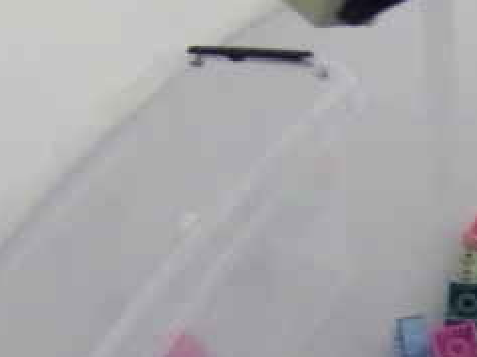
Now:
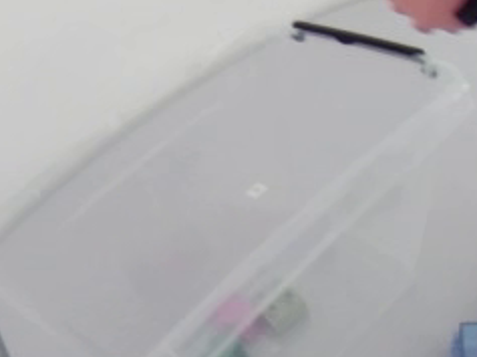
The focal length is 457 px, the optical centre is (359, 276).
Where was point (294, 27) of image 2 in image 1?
[190, 53]
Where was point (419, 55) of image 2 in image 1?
[307, 58]
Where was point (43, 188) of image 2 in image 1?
out of view
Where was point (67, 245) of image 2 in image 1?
[6, 300]
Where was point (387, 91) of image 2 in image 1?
[285, 99]
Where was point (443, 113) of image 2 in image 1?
[329, 111]
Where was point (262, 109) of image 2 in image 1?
[176, 138]
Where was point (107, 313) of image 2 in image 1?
out of view
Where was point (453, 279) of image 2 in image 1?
[390, 275]
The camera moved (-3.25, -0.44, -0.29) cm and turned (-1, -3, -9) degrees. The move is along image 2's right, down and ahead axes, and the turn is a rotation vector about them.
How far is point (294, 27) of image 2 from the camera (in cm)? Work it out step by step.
In image 1: (190, 53)
Lens distortion: too large to triangulate
Estimated depth ≈ 28.8 cm
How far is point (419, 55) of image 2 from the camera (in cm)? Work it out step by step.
In image 1: (307, 58)
Lens distortion: too large to triangulate
Estimated depth ≈ 24.6 cm
